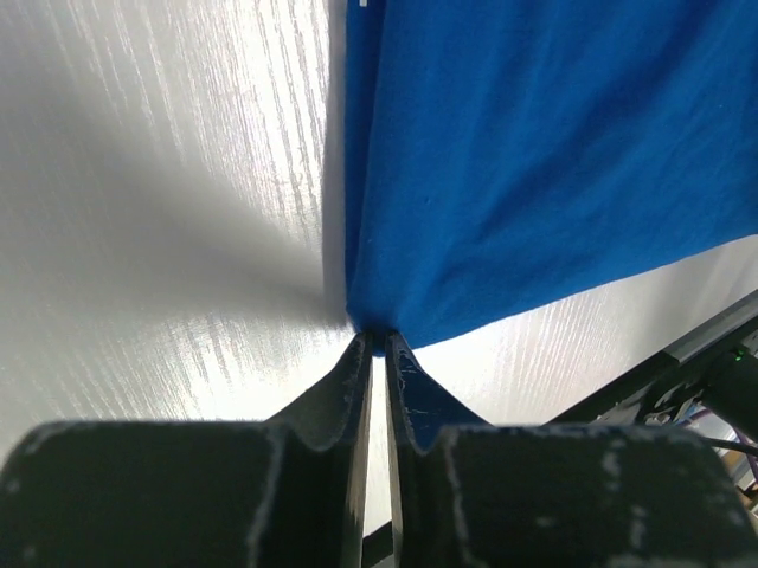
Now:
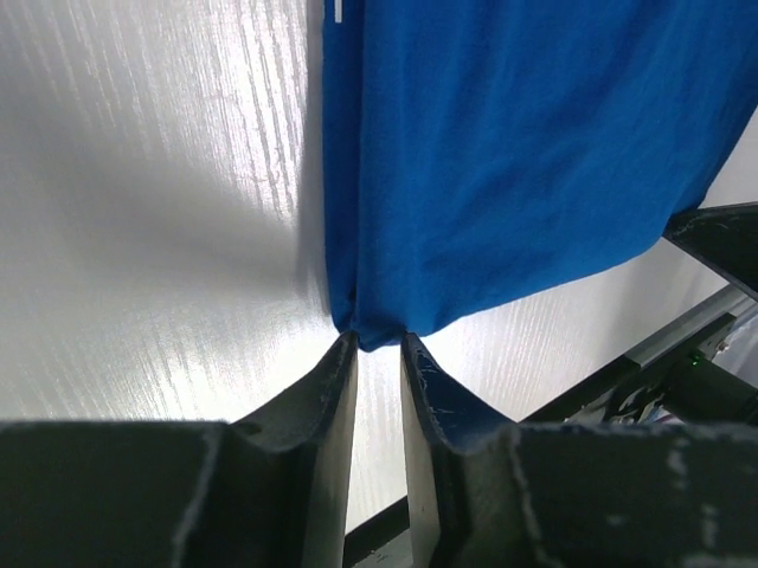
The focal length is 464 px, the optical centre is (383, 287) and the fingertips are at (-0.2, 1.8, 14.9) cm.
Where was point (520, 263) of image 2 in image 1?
[557, 265]
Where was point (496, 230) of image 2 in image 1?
[535, 230]
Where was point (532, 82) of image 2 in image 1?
[580, 67]
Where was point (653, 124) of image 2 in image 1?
[713, 110]
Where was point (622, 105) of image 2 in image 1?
[680, 90]
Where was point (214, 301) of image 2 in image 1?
[234, 310]
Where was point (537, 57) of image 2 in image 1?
[586, 38]
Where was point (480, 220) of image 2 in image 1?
[517, 220]
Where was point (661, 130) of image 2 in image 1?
[724, 116]
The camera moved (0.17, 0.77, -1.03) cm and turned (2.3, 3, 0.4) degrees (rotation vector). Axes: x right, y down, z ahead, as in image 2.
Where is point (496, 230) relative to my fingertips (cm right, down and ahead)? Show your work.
Match in image 1: (535, 230)
Lens distortion: small
Corrected for the turn = (535, 230) rotated by (-2.3, -3, -0.4) degrees = (508, 249)
Parallax in y = 249 - 230 = 19 px
Pixels from centre = 249 - 287 = -38 px
Depth = (focal length × move down - pixels from centre × move ahead) / parallax = (464 × 0.77 - (-38) × (-1.03)) / 19 = (357.28 - 39.14) / 19 = 318.14 / 19 = 16.7 cm
Right of the camera = (x - centre x) × depth / focal length = (496 - 383) × 16.7 / 464 = 4.1 cm
Down from the camera = (y - centre y) × depth / focal length = (230 - 287) × 16.7 / 464 = -2.1 cm
From the fingertips = (right, down, depth) - fingertips = (4.1, -2.1, 16.7) - (-0.2, 1.8, 14.9) = (4.3, -3.9, 1.8) cm
Between the fingers? no
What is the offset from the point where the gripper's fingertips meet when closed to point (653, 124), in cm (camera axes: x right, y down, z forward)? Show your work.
Match in image 1: (713, 110)
Lens distortion: small
Corrected for the turn = (713, 110) rotated by (-2.3, -3, -0.4) degrees = (672, 135)
Parallax in x = 672 - 653 = 19 px
Pixels from centre = 672 - 383 = 289 px
Depth = (focal length × move right - pixels from centre × move ahead) / parallax = (464 × 0.17 - 289 × (-1.03)) / 19 = (78.88 - (-297.67)) / 19 = 376.55 / 19 = 19.8 cm
Right of the camera ≈ 11.7 cm
Down from the camera ≈ -7.0 cm
From the fingertips = (right, down, depth) - fingertips = (11.7, -7.0, 19.8) - (-0.2, 1.8, 14.9) = (11.9, -8.8, 4.9) cm
Between the fingers? no
